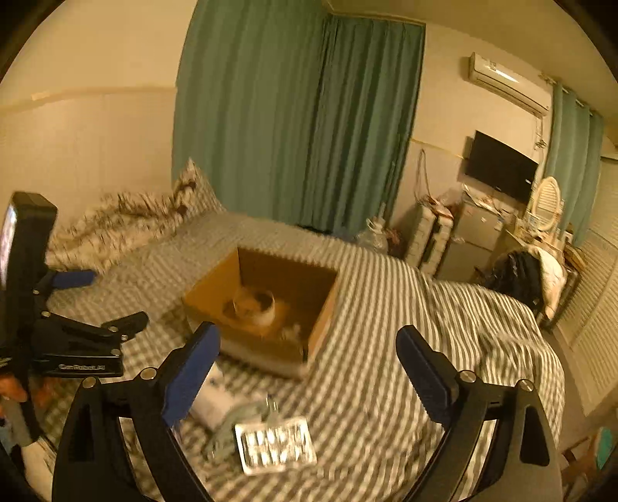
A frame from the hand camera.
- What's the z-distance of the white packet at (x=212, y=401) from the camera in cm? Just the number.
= 25.1
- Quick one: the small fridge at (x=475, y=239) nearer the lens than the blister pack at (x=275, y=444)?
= No.
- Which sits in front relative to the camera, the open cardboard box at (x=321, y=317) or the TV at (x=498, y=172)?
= open cardboard box
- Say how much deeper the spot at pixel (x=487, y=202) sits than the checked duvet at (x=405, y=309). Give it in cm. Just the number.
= 108.3
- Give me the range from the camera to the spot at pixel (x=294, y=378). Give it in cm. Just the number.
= 34.0
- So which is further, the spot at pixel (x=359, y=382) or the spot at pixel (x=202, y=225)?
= spot at pixel (x=202, y=225)
